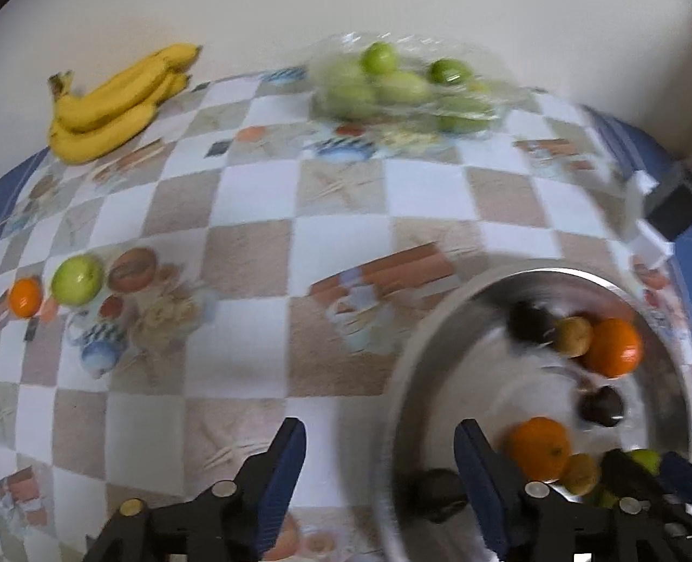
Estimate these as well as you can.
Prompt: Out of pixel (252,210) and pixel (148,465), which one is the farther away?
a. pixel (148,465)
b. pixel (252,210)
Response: b

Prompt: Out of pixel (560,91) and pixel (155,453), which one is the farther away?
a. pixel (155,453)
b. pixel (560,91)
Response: b

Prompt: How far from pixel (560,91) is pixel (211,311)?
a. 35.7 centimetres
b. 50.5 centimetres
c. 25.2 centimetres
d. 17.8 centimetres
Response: b

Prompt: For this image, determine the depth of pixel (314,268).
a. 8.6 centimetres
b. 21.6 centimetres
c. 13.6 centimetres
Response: b

